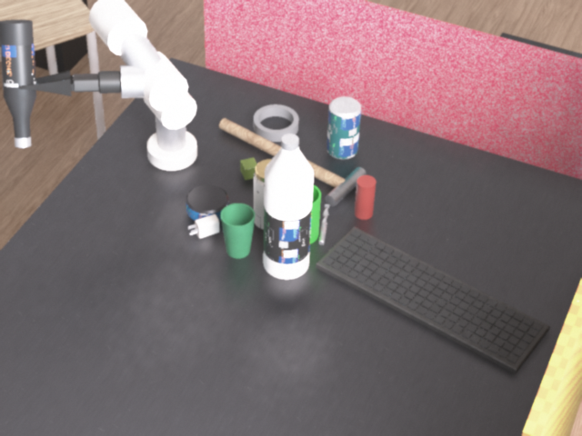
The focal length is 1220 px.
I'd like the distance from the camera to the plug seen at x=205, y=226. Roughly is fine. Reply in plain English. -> It's 238cm away.
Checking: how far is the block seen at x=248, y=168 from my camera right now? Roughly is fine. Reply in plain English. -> Maybe 251cm.
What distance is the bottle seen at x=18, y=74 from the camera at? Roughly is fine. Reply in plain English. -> About 222cm from the camera.
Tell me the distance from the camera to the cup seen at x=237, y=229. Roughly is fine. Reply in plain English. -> Roughly 230cm.
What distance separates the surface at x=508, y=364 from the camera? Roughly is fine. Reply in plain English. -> Approximately 217cm.
